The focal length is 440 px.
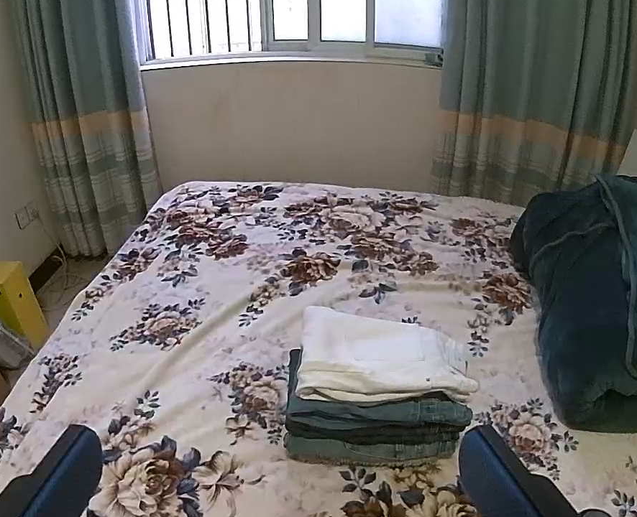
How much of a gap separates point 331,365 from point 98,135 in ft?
5.92

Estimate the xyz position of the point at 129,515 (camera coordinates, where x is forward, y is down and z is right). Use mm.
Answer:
(612, 442, -321)

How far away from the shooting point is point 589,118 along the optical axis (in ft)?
5.02

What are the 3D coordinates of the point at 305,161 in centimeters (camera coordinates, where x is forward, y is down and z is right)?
(200.8, -45.2, -5.3)

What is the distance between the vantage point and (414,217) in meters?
1.54

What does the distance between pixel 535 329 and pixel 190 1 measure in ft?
6.66

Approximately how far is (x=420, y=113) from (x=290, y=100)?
0.57 metres

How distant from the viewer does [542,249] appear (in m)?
1.08

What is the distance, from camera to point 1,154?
5.598 ft

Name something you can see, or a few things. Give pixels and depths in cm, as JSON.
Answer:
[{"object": "dark green plush blanket", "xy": [635, 308], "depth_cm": 75.8}]

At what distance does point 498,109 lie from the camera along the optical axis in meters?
1.63

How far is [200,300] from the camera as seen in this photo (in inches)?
44.81

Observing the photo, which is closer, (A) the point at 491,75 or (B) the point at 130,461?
(B) the point at 130,461

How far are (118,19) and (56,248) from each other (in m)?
1.33

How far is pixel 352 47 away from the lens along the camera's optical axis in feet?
5.92

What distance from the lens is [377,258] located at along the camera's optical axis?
1.32 meters

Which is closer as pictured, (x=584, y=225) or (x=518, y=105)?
(x=584, y=225)

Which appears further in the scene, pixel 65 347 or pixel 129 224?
pixel 129 224
